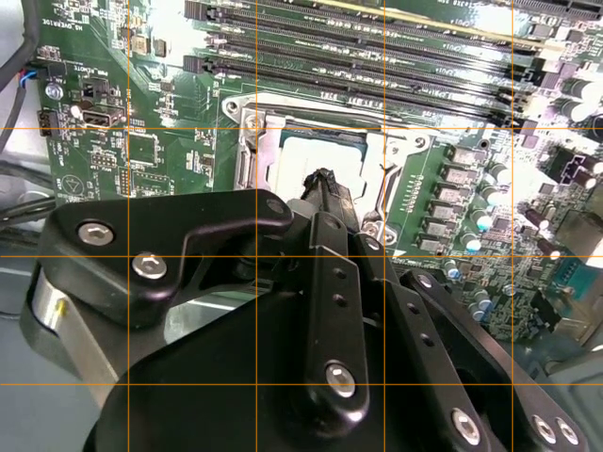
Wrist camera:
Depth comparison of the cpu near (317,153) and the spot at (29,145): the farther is the spot at (29,145).
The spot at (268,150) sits 18.6 cm from the camera.
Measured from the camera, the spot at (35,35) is 16.0 cm away.
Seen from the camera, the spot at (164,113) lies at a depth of 18.7 cm.
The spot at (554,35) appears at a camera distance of 16.2 cm.
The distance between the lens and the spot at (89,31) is 17.0 cm.
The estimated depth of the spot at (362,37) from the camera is 16.3 cm.
